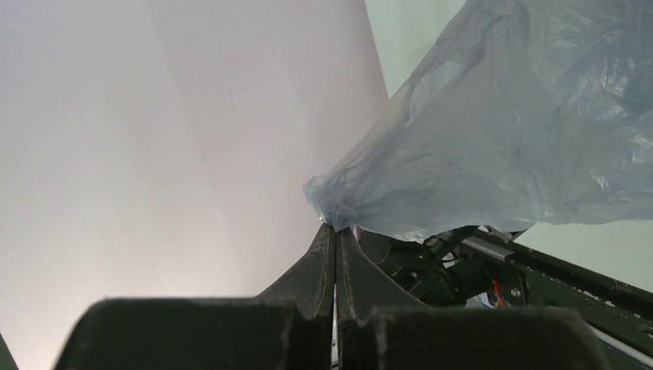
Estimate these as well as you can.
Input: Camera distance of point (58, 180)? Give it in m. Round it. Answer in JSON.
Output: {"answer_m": 0.75}
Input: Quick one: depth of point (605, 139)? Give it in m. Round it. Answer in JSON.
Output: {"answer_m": 0.21}
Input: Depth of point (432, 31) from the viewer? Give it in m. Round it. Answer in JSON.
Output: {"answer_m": 0.57}
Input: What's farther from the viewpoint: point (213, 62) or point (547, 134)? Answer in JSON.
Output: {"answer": "point (213, 62)"}
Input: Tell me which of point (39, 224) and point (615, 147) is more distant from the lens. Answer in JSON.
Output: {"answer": "point (39, 224)"}
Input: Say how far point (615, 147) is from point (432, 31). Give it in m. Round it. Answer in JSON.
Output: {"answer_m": 0.43}
